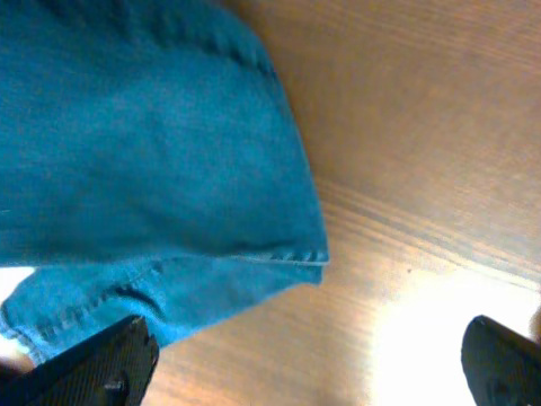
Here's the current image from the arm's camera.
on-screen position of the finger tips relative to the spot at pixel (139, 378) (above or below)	above
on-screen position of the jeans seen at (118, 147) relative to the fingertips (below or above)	above
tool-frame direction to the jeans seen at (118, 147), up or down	down
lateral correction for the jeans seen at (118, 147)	left
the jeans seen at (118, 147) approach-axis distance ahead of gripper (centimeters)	26.0
